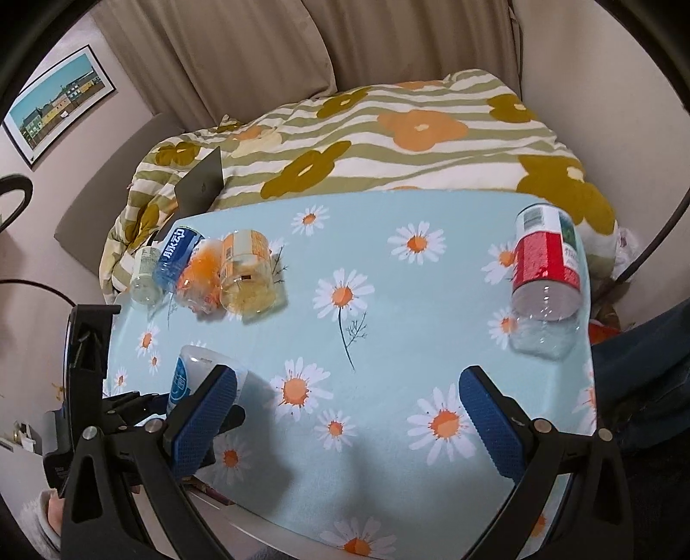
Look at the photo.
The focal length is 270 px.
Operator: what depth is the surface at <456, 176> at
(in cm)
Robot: 45.1 cm
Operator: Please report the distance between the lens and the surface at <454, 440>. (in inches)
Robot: 6.8 in
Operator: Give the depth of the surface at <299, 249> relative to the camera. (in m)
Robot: 0.318 m
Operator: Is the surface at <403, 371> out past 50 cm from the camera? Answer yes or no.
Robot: No
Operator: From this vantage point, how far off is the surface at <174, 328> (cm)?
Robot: 32.3 cm
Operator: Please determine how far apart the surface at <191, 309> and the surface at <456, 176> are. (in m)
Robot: 0.518 m
